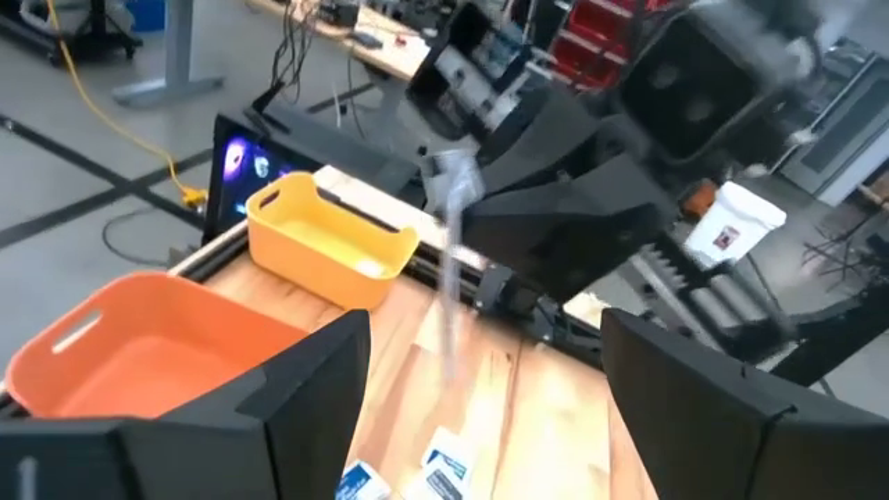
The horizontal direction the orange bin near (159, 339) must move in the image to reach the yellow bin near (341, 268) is right.
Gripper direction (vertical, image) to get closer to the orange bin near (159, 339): down.
